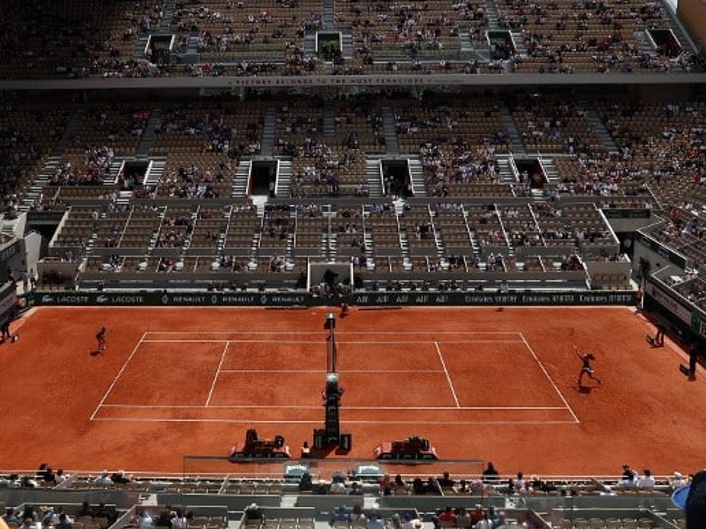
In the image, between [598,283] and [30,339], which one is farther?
[598,283]

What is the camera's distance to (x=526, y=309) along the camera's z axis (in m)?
34.8

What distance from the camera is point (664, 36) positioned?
170ft

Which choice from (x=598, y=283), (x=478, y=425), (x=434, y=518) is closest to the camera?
(x=434, y=518)

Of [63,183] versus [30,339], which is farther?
[63,183]

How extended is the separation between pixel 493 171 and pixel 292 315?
55.5ft

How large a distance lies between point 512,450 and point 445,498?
12988 mm

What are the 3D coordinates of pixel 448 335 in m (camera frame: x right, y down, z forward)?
(4.04, 2.95, 31.42)

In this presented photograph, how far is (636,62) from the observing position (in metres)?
49.5

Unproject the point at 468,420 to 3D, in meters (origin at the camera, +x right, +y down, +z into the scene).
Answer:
(3.73, 4.98, 24.13)

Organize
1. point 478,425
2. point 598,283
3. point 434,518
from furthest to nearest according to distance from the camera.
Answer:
point 598,283 > point 478,425 > point 434,518

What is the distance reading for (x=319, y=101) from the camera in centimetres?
5039

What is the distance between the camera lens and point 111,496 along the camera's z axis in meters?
10.5

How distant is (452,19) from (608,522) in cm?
5035

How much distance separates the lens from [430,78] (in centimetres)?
4811

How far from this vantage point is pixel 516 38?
51482 millimetres

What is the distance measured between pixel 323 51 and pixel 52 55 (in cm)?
1909

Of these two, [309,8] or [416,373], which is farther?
[309,8]

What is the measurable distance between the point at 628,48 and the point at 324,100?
2190 cm

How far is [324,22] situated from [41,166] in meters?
23.0

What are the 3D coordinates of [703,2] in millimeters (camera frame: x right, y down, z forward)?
(24604, -18490, 49732)

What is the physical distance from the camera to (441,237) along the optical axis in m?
38.4

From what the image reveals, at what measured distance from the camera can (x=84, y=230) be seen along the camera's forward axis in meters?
39.0
